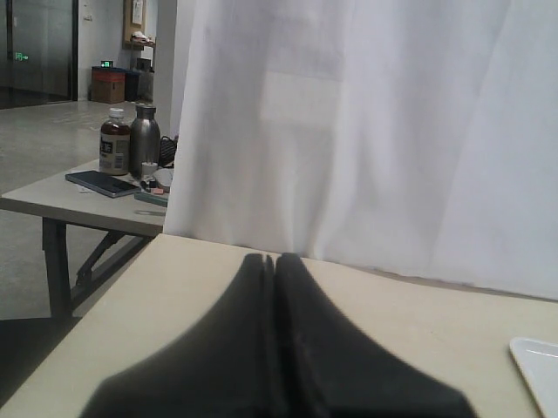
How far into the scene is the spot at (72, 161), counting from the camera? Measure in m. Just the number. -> 3.173
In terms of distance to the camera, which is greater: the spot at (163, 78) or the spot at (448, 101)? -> spot at (163, 78)
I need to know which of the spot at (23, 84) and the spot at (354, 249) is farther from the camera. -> spot at (23, 84)
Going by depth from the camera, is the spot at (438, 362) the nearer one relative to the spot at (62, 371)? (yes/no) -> no
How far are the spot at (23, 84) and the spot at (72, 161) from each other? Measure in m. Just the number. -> 2.106
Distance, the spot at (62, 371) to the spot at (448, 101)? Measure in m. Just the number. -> 0.568
